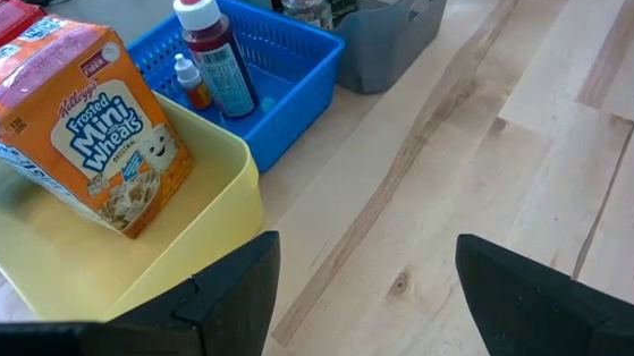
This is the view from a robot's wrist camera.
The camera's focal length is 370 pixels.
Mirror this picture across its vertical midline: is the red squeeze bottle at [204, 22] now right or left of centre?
right
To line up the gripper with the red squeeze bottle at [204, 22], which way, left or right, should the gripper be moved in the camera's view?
left
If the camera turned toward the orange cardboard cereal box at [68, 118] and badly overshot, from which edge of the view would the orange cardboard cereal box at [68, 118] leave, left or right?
right
